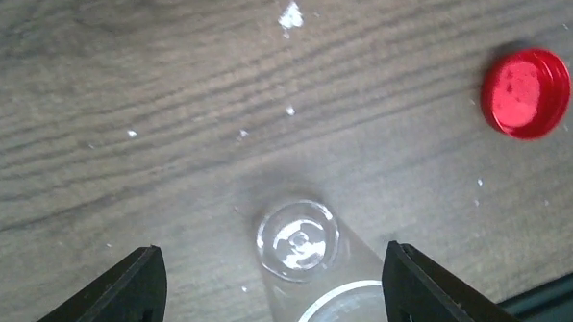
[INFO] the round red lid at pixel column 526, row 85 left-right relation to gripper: right
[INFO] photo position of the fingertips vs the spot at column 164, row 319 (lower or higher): higher
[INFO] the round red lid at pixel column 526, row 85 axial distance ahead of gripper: 7.5 inches
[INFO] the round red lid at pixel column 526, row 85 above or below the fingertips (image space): above
